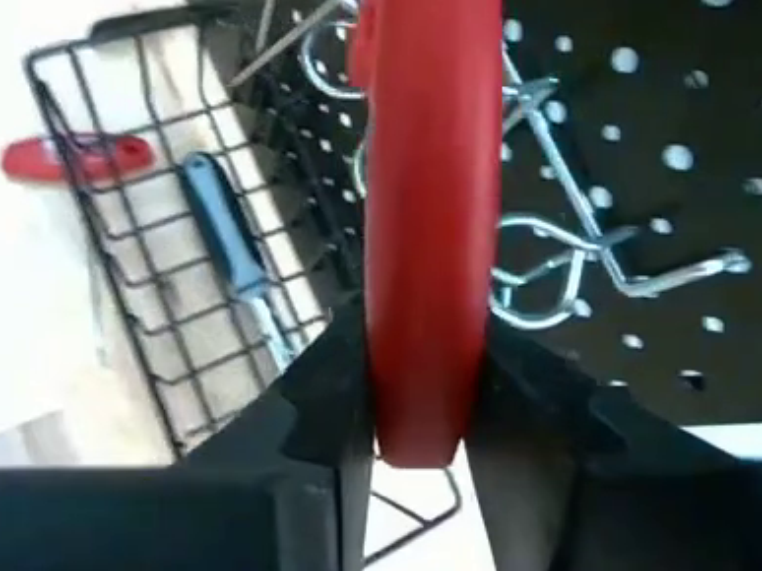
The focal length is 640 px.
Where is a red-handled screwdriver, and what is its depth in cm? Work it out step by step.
Location: (424, 125)
Endpoints: (367, 167), (499, 167)
Apparent size = 499 - 367 = 132 px
Real size ~ 1.6 cm
Distance from the camera = focal length * real size / apparent size = 640 * 1.6 / 132 = 7.8 cm
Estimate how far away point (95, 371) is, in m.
0.328
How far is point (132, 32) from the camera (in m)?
0.369
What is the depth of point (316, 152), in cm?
30.6
